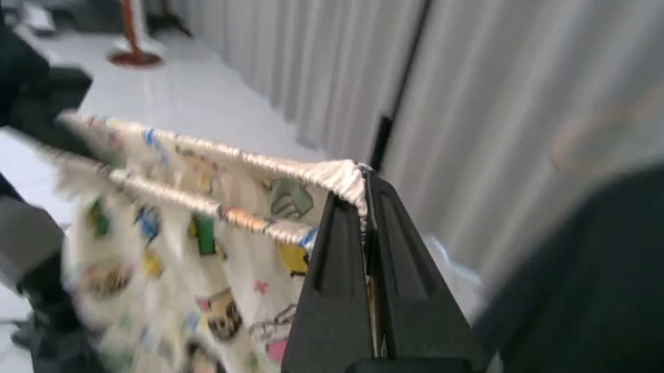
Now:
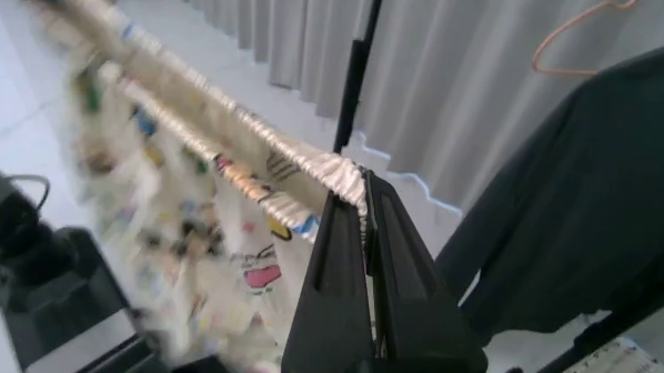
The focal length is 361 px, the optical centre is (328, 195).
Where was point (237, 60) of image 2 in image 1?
[267, 120]
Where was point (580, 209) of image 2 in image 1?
[602, 291]
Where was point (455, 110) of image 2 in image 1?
[476, 176]
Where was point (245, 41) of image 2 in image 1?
[277, 100]
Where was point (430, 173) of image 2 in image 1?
[450, 234]
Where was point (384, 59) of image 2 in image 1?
[408, 125]
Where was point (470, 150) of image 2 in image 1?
[491, 216]
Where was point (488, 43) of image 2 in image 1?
[508, 116]
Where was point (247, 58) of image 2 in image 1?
[277, 118]
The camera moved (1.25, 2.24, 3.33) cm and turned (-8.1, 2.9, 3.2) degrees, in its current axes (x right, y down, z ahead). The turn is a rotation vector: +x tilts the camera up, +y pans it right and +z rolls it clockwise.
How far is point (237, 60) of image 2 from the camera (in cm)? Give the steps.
Match in image 1: (267, 120)
Lens distortion: small
Corrected for the turn = (267, 120) rotated by (8.1, -2.9, -3.2) degrees = (239, 68)
Shift in y = 68 - 60 = 8 px, too small to triangulate
Estimated depth ≈ 223.3 cm
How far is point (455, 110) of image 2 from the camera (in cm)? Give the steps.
Match in image 1: (476, 176)
Lens distortion: small
Corrected for the turn = (476, 176) rotated by (8.1, -2.9, -3.2) degrees = (455, 117)
Shift in y = 117 - 110 = 7 px, too small to triangulate
Estimated depth ≈ 136.3 cm
